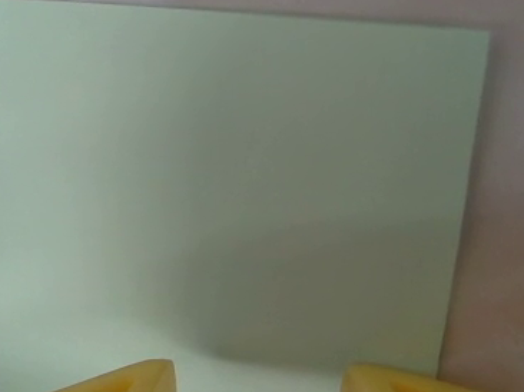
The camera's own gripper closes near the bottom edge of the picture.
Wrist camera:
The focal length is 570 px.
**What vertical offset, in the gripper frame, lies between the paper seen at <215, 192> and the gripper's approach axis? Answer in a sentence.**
In the gripper's frame, the paper seen at <215, 192> sits relative to its pointing line, up or down, at 29 mm up.

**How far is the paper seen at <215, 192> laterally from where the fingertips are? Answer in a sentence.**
To be in line with the paper seen at <215, 192>, the fingertips should slide 8 mm to the left.

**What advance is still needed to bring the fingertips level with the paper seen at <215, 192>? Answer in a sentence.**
Looking down the gripper's axis, the fingertips are behind the paper seen at <215, 192> by 13 mm.

